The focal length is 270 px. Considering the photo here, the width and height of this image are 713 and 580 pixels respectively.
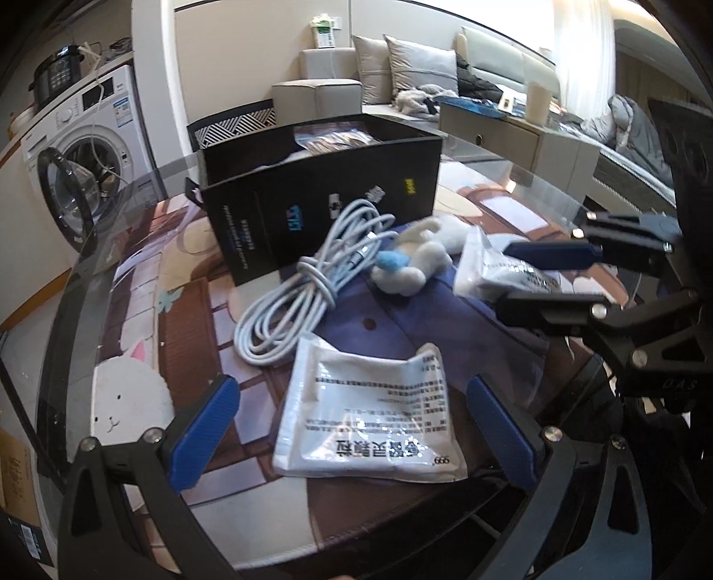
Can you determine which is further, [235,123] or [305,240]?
[235,123]

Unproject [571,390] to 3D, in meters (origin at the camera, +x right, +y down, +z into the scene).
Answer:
(0.127, 0.055, 0.116)

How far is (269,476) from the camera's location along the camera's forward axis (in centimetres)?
9.8

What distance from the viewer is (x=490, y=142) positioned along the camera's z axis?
0.686 meters

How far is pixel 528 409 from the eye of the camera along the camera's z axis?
0.371ft

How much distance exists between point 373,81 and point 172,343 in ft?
5.302

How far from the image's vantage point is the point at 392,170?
179 mm

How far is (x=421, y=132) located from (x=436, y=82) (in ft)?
4.682

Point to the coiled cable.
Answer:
(311, 289)

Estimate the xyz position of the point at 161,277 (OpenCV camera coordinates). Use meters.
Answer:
(-0.162, -0.016, 0.188)

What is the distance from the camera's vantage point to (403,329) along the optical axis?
0.151m

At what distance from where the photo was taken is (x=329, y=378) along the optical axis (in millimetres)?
116

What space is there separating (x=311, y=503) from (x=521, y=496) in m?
0.095

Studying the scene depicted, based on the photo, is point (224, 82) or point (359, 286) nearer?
point (359, 286)

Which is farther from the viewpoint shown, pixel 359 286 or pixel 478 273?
pixel 359 286

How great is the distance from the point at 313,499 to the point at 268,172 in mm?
165

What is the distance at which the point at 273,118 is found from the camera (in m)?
1.341

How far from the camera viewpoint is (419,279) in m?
0.148
